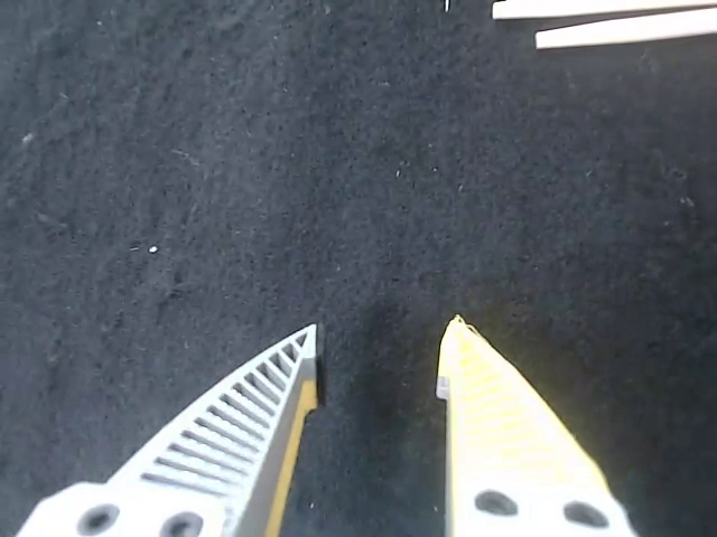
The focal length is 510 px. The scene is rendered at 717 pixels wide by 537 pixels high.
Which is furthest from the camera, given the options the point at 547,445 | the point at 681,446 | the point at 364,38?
the point at 364,38

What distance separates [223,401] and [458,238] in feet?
0.244

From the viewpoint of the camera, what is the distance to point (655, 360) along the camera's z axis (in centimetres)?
12.5

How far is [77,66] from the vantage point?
171mm

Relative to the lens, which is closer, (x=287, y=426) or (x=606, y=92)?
(x=287, y=426)

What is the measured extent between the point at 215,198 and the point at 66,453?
0.091 m

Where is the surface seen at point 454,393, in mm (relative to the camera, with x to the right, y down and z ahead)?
(21, 26, 101)

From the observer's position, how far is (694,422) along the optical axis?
0.122m

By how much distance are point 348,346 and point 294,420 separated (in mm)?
41

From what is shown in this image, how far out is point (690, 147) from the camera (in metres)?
0.128

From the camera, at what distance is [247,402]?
9.9cm

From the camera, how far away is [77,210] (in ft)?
0.543

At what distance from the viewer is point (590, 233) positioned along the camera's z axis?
0.430 ft

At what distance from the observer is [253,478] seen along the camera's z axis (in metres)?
0.081

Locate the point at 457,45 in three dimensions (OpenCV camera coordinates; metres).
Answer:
(0.031, -0.061, 0.143)

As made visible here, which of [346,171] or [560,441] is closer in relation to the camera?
[560,441]

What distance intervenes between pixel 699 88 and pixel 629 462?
0.311 feet

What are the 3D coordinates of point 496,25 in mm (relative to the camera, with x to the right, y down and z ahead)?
(42, -65, 142)

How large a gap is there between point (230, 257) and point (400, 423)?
0.068 m

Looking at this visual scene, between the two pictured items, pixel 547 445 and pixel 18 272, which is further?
pixel 18 272

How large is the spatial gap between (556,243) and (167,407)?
11.9 cm

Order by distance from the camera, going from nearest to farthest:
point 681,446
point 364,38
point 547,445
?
point 547,445 < point 681,446 < point 364,38

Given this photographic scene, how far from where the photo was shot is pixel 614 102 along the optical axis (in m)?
0.133
